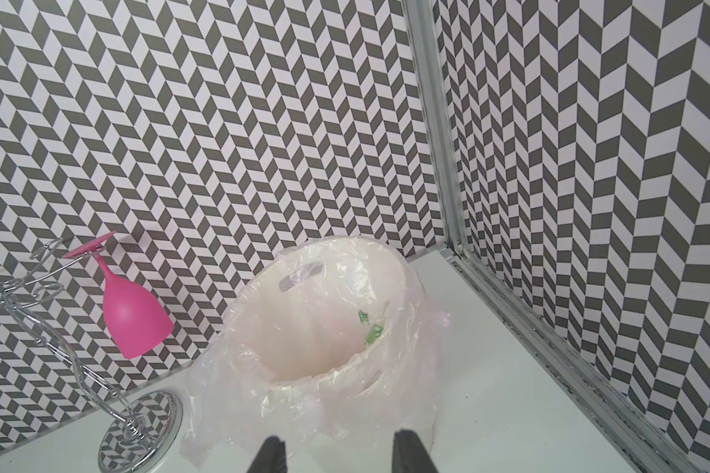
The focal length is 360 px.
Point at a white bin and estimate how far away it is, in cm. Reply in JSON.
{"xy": [255, 298], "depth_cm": 40.9}
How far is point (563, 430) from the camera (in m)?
0.424
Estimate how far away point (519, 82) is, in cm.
39.1
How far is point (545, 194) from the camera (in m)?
0.422
